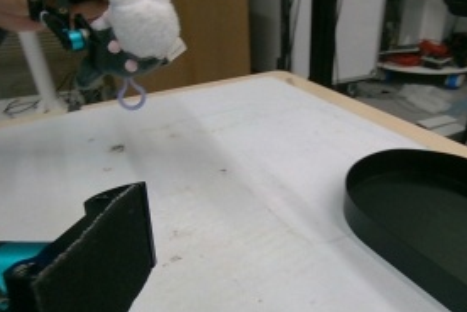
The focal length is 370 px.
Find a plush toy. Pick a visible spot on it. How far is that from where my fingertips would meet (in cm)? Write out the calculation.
Where the fingertips would meet: pixel (313, 202), depth ~ 11.2 cm
Plush toy: pixel (136, 43), depth ~ 27.5 cm
Ahead = object depth - fingertip depth = 27.5 - 11.2 = 16.3 cm
Right of the fingertips ~ -12.0 cm
Down from the fingertips ~ -11.0 cm
Straight-line distance = sqrt(ahead**2 + right**2 + down**2) = sqrt(16.3**2 + (-12.0)**2 + (-11.0)**2) = 23.0 cm
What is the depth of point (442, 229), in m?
0.332
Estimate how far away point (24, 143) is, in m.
0.492
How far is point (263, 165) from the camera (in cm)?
43.9
